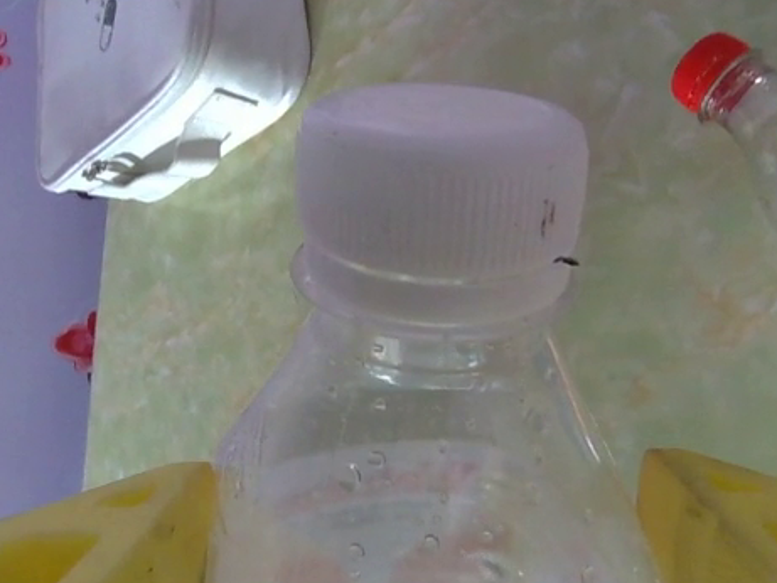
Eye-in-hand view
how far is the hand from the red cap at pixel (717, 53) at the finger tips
8.2 in

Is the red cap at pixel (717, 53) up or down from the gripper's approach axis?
up

